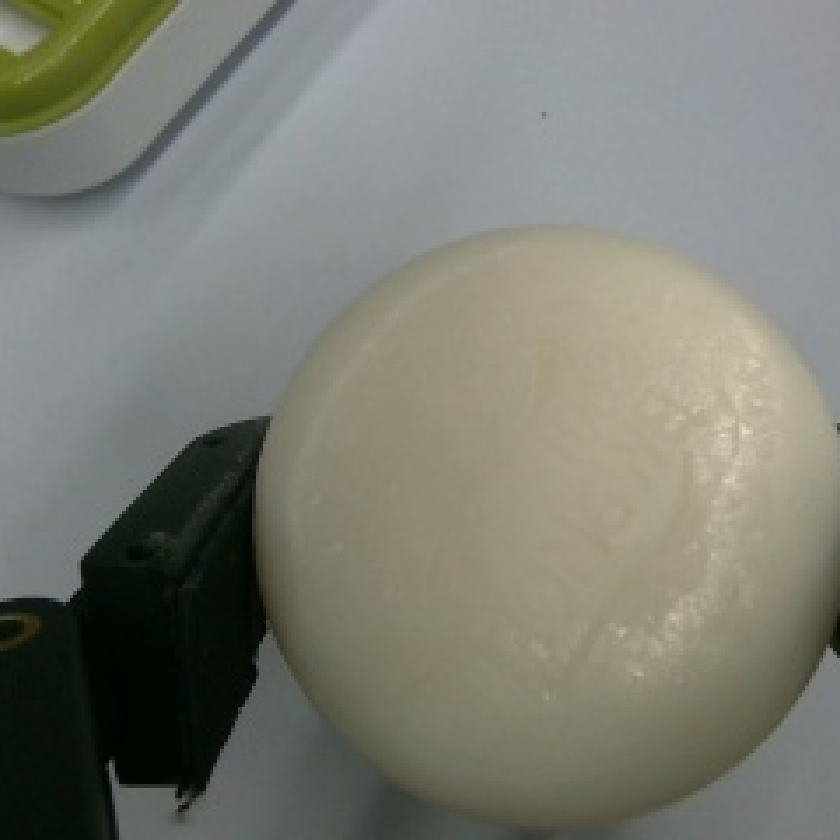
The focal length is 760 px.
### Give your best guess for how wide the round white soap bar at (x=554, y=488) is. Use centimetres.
5.9 cm

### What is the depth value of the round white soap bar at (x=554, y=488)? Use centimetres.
7.2 cm

